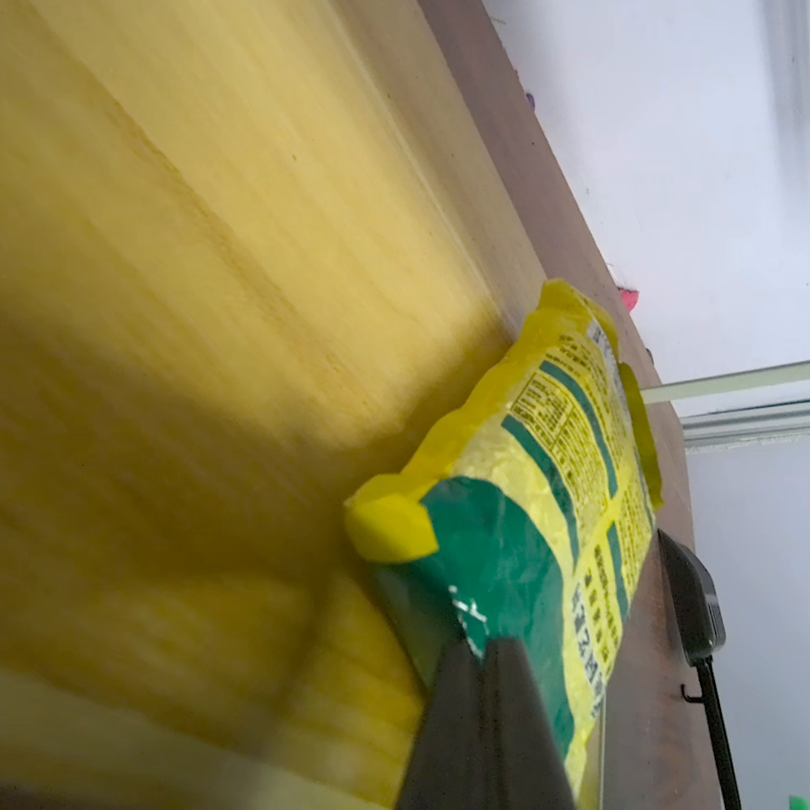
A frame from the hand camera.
<question>How should the jaws travel relative to themselves to get to the yellow-and-green fertilizer bag at pixel (502, 537)?</question>
<answer>Right 0.007 metres / up 0.002 metres / forward 0.027 metres</answer>
